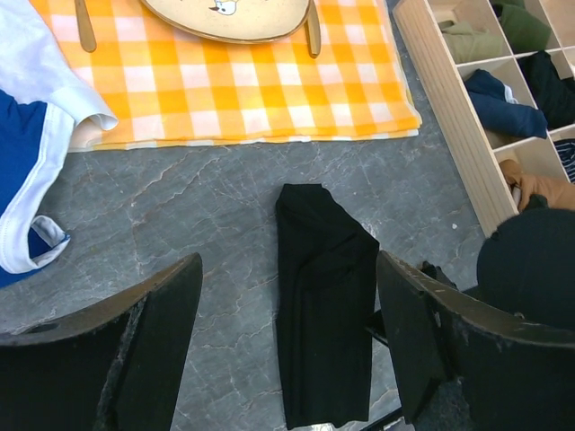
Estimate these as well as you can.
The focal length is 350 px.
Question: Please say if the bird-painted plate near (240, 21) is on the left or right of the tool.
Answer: left

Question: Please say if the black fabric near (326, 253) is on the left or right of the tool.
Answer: right

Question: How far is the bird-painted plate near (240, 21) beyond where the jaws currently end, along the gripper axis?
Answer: roughly 304 mm

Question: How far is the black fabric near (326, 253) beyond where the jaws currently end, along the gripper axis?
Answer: roughly 113 mm

